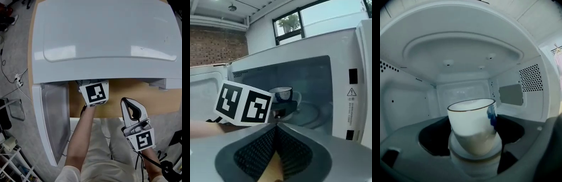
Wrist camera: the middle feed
Input: How far apart, point to point, are the cup @ (282, 94) and the spot at pixel (243, 48)?
Output: Roughly 3.404 metres
Input: i need the depth for the cup @ (282, 94)
Output: Roughly 0.249 metres
Input: What's the camera's distance to the spot at pixel (243, 48)?
Output: Roughly 3.013 metres
Input: Which has the lower depth value, the spot at pixel (334, 21) or the spot at pixel (284, 111)?
Output: The spot at pixel (284, 111)
